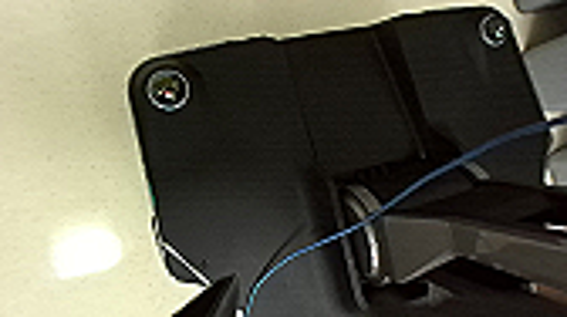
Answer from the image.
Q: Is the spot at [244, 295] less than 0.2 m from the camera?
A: no
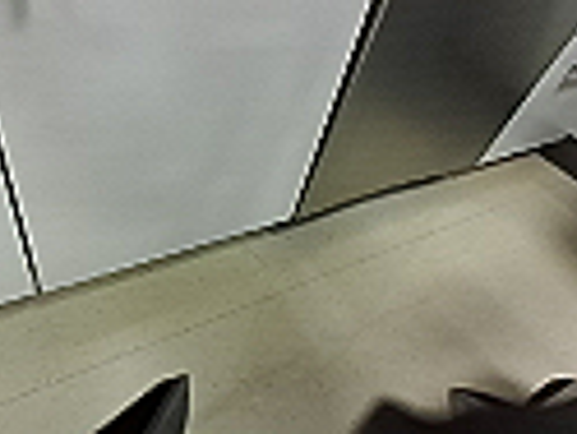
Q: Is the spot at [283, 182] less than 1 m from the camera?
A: yes
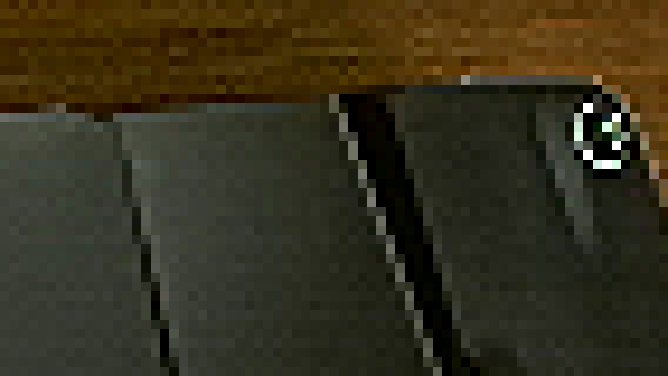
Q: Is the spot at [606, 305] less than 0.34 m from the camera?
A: no
